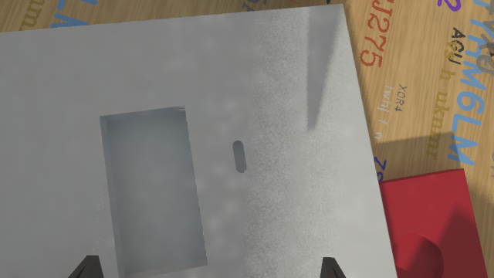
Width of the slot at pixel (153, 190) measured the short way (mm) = 32 mm
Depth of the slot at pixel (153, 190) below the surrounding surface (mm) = 11 mm
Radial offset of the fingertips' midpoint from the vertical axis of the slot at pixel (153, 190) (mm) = 32 mm
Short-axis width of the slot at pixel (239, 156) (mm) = 4 mm
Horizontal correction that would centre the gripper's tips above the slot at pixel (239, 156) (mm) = 39 mm
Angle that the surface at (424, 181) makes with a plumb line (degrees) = 90°
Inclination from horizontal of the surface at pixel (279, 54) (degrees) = 0°
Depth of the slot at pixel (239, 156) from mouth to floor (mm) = 4 mm
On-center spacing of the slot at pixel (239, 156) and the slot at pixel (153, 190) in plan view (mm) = 35 mm
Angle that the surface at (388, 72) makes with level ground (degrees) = 0°
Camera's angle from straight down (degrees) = 11°
